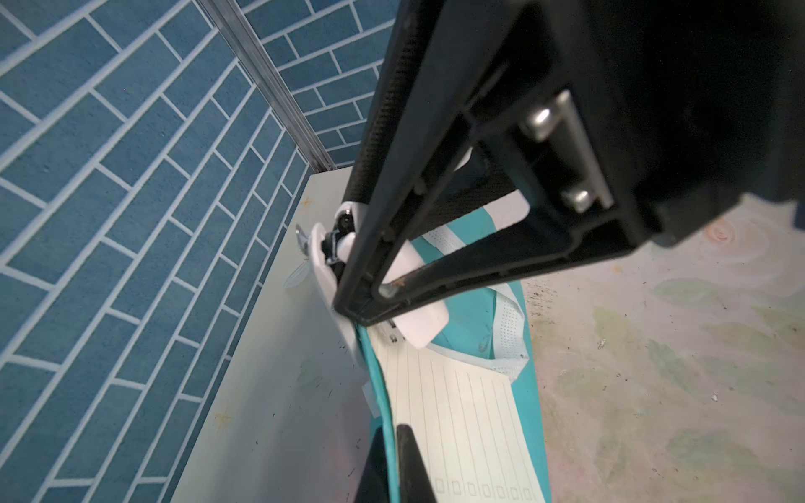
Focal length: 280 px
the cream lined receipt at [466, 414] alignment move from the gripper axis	right by 34 mm / down by 27 mm
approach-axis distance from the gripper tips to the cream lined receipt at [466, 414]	26 mm
